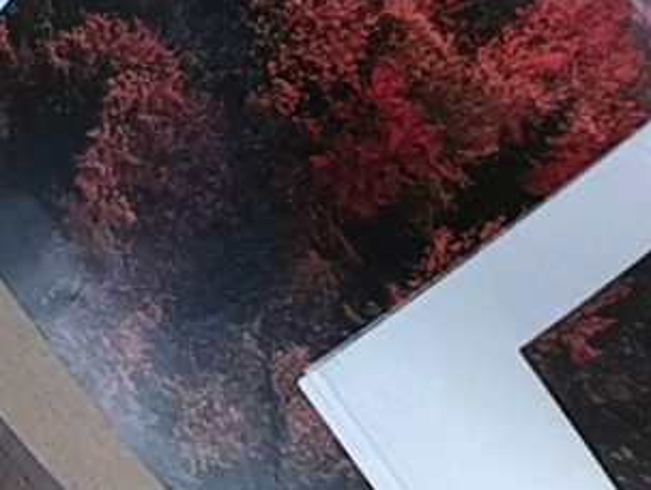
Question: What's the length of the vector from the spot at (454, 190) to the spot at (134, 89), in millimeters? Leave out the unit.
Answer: 95

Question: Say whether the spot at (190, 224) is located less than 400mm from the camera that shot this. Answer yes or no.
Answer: yes

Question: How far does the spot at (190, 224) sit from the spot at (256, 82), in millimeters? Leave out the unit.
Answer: 42

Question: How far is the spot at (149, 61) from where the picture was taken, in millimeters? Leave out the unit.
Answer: 201

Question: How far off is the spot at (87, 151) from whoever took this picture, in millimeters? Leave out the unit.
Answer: 204

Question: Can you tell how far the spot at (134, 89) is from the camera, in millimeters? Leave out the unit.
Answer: 202

